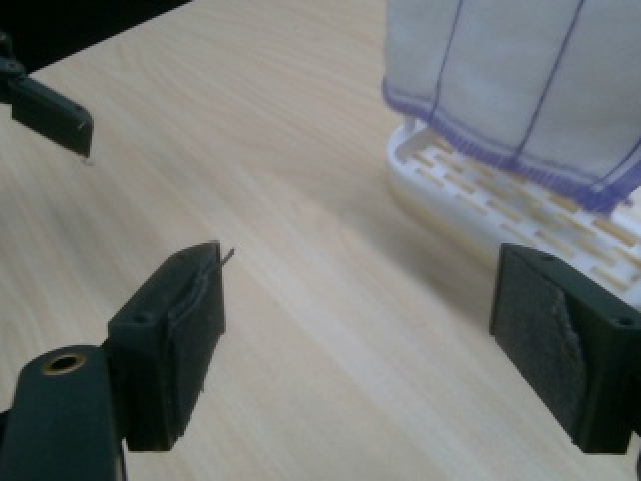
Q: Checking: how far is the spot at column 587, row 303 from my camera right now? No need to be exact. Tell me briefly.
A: Estimated at 0.07 meters.
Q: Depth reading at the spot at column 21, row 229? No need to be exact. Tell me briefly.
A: 0.30 meters from the camera.
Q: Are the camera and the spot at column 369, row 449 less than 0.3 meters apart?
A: yep
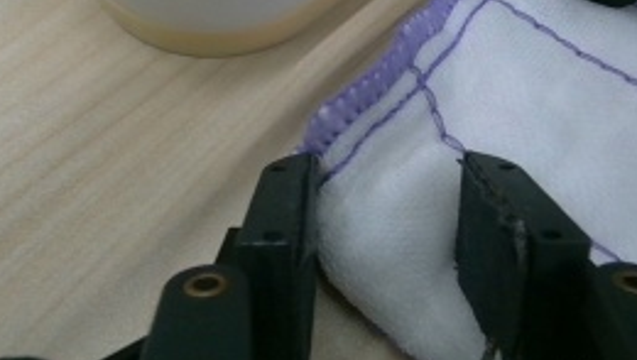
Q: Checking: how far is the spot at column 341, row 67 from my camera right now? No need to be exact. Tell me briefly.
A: Estimated at 0.13 meters.
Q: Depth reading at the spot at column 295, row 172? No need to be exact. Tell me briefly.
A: 0.09 meters from the camera.
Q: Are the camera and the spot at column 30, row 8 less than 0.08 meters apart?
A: nope
